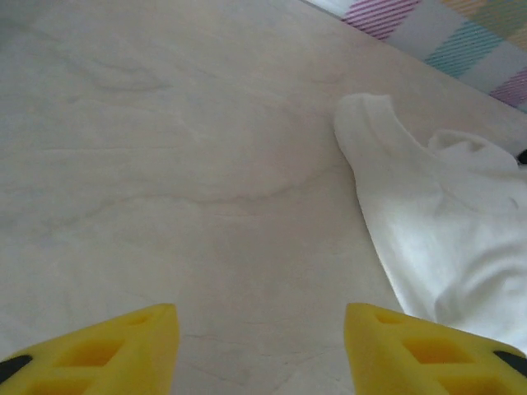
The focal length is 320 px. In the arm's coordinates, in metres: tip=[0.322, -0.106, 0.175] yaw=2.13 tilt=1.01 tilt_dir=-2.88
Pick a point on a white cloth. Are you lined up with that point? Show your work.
White cloth: at (443, 205)
Going straight down, the gripper lands at: (162, 348)
Error right in the picture ≈ 0.250 m
Error up in the picture ≈ 0.134 m
Picture right, in the arm's axes = (cos(yaw), sin(yaw)) = (cos(2.13), sin(2.13)) = (-0.531, 0.848)
Picture up, in the arm's axes = (-sin(yaw), cos(yaw)) = (-0.848, -0.531)
Move = error right × picture right + error up × picture up = 0.250 × (-0.531, 0.848) + 0.134 × (-0.848, -0.531) = (-0.246, 0.141) m
New position = tip + move = (0.322, -0.106) + (-0.246, 0.141) = (0.076, 0.035) m
Length of the move = √((-0.246)² + 0.141²) = 0.284 m
Lined up (within 0.02 m)? 0.284 ≥ 0.02, so no
